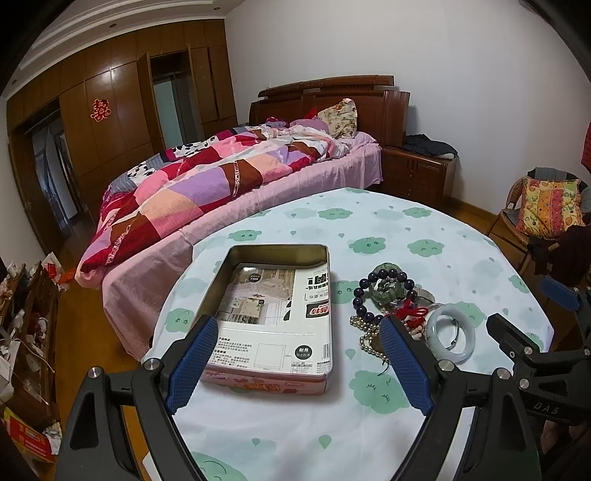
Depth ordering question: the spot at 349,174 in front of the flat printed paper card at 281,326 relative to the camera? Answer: No
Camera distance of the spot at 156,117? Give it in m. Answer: The picture puts the spot at 156,117 at a depth of 2.05m.
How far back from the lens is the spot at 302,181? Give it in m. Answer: The spot at 302,181 lies at roughly 1.13m from the camera.
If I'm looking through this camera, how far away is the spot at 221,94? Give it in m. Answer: The range from the camera to the spot at 221,94 is 2.70m.
